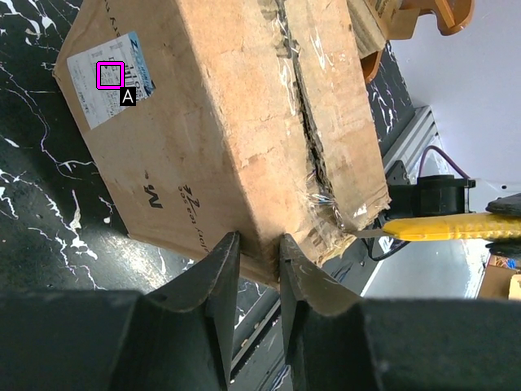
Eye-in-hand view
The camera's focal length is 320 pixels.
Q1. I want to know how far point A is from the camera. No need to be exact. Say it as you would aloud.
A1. seven inches

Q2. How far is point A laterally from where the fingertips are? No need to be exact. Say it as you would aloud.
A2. left by three inches

